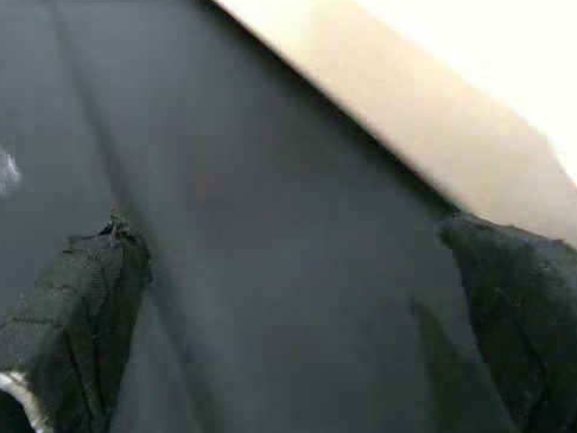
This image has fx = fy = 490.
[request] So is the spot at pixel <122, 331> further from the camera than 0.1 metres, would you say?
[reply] no
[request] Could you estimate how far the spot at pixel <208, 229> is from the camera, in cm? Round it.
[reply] 14
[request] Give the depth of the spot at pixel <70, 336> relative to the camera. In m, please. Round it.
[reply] 0.07
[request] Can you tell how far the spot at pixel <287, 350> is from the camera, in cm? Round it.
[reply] 12
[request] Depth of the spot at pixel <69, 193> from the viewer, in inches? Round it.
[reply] 6
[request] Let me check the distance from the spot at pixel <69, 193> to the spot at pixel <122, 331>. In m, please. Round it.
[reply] 0.07
